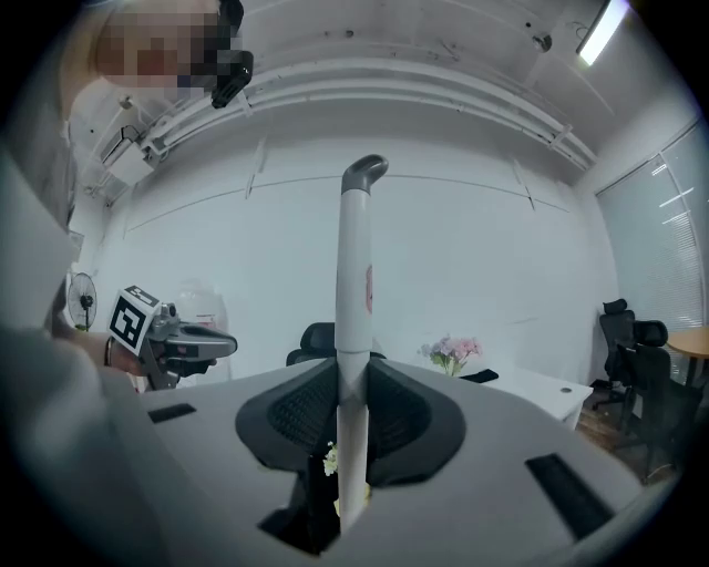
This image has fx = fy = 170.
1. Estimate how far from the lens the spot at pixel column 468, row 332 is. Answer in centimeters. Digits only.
89.0
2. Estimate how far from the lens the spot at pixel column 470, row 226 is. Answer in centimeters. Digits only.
99.6
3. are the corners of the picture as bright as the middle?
no, the corners fade to black while the middle is well lit.
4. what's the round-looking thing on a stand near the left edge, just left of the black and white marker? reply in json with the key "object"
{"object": "fan"}
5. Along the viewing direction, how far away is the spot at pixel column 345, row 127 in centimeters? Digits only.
120.0
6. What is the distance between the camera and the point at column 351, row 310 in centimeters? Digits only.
9.8
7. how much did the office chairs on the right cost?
i can't tell what they cost from a photo.
